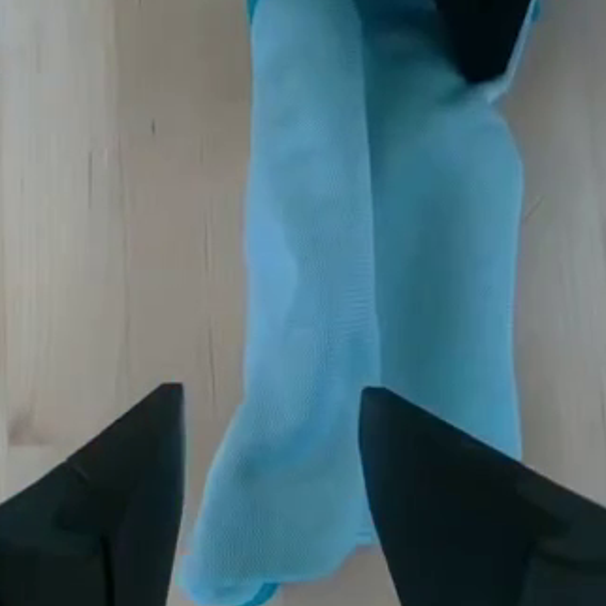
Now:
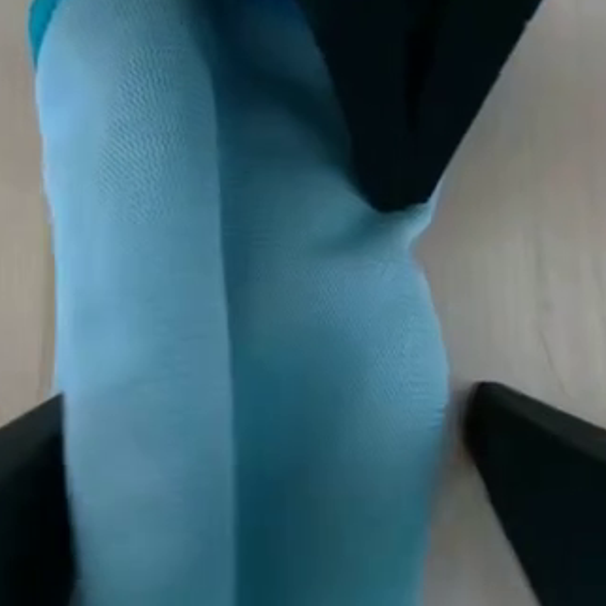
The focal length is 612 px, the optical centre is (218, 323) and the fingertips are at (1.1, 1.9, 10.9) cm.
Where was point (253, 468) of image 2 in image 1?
[389, 262]
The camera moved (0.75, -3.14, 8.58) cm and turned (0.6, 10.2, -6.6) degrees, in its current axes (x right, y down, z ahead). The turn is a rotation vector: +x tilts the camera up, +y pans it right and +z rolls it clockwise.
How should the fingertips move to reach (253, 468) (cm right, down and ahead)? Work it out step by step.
Match in image 1: (389, 262)
Lens distortion: small
Corrected for the turn = (389, 262) rotated by (-0.6, -10.2, 6.6) degrees = (281, 284)
Disparity in y = 284 - 468 = -184 px
Pixels from centre = 284 - 323 = -39 px
Depth = (focal length · move down - pixels from centre · move ahead) / disparity = (612 · (-3.14) - (-39) · 8.58) / (-184) = (-1921.68 - (-334.62)) / (-184) = -1587.06 / (-184) = 8.6 cm
Right of the camera = (x - centre x) · depth / focal length = (253 - 218) · 8.6 / 612 = 0.5 cm
Down from the camera = (y - centre y) · depth / focal length = (468 - 323) · 8.6 / 612 = 2.0 cm
From the fingertips = (right, down, depth) - fingertips = (0.5, 2.0, 8.6) - (1.1, 1.9, 10.9) = (-0.6, 0.1, -2.3) cm
Would closing now pinch that exact spot? yes
